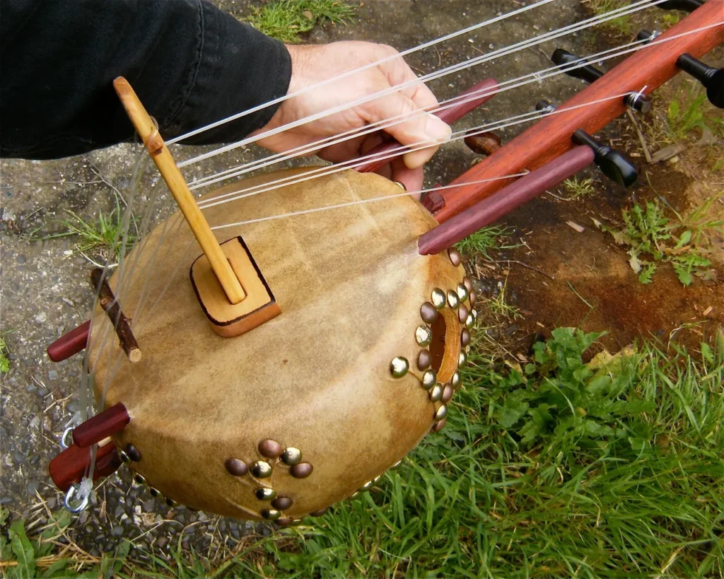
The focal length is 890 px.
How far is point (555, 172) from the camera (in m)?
0.566
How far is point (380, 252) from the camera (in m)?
0.560
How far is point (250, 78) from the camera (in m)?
0.605
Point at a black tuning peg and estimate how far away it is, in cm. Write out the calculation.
Pixel: (594, 76)
Edge pixels: (553, 53), (650, 109)
Span in the image = √((650 − 553)² + (109 − 53)²) = 112 px
Real span ≈ 8.9 cm
Depth = focal length × real span ÷ span in the image = 890 × 8.9 ÷ 112 = 70.7 cm
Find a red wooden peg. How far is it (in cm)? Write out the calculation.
Pixel: (505, 201)
Edge pixels: (419, 249), (592, 150)
Span in the image = √((592 − 419)² + (249 − 150)²) = 199 px
Real span ≈ 12.6 cm
Depth = focal length × real span ÷ span in the image = 890 × 12.6 ÷ 199 = 56.4 cm
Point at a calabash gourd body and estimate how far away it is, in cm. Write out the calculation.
Pixel: (285, 358)
Edge pixels: (132, 464), (445, 253)
Span in the image = √((445 − 132)² + (464 − 253)²) = 377 px
Real span ≈ 22.9 cm
Depth = focal length × real span ÷ span in the image = 890 × 22.9 ÷ 377 = 54.1 cm
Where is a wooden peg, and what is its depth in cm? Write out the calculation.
Pixel: (180, 189)
Edge pixels: (119, 77), (239, 300)
Span in the image = √((239 − 119)² + (300 − 77)²) = 253 px
Real span ≈ 13.7 cm
Depth = focal length × real span ÷ span in the image = 890 × 13.7 ÷ 253 = 48.2 cm
